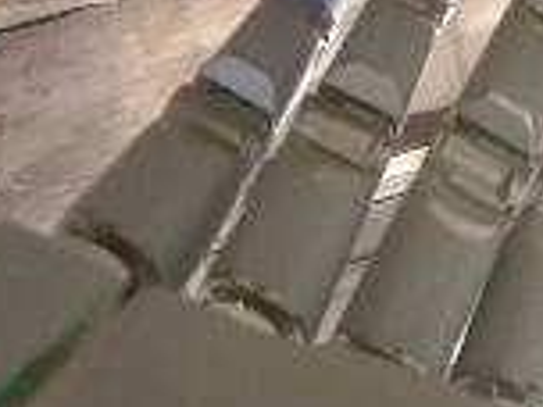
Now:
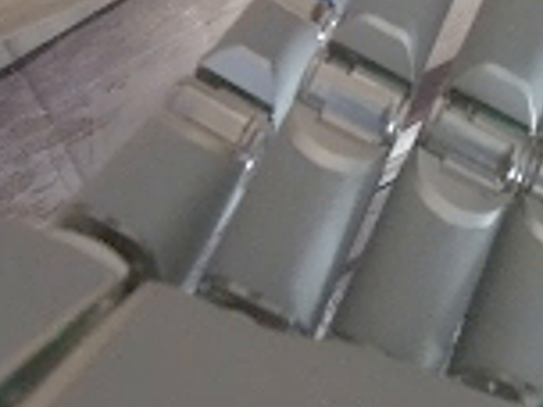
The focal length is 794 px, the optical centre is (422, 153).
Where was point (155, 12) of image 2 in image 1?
[95, 32]
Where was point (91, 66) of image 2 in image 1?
[16, 68]
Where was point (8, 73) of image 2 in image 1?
out of view
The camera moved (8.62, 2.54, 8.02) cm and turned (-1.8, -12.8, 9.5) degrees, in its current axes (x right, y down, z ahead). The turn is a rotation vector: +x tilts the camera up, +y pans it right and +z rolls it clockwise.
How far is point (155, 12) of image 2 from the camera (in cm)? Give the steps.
In image 1: (95, 32)
Lens distortion: small, but non-square pixels can throw off triangulation
Estimated depth ≈ 69.6 cm
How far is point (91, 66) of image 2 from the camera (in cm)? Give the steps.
In image 1: (16, 68)
Lens distortion: small, but non-square pixels can throw off triangulation
Estimated depth ≈ 71.6 cm
